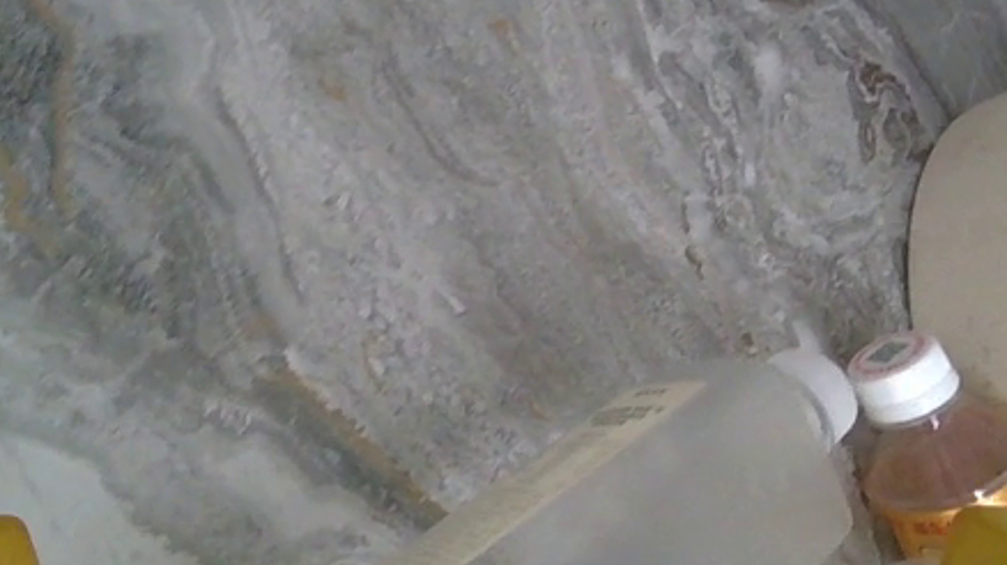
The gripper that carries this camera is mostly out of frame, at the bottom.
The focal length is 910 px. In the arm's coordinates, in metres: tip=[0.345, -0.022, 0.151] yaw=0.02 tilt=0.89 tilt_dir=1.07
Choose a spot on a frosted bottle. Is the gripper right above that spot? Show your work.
Frosted bottle: at (605, 545)
Going straight down, the gripper lands at: (175, 527)
Error right in the picture ≈ 0.079 m
Error up in the picture ≈ -0.004 m
Picture right, in the arm's axes = (cos(yaw), sin(yaw)) = (cos(0.02), sin(0.02)) = (1.000, 0.020)
Picture up, in the arm's axes = (-sin(yaw), cos(yaw)) = (-0.020, 1.000)
Move = error right × picture right + error up × picture up = 0.079 × (1.000, 0.020) + (-0.004) × (-0.020, 1.000) = (0.079, -0.002) m
Target = tip + move = (0.345, -0.022) + (0.079, -0.002) = (0.424, -0.024) m
Distance to move = √(0.079² + (-0.002)²) = 0.079 m
Lined up (within 0.02 m)? 0.079 ≥ 0.02, so no
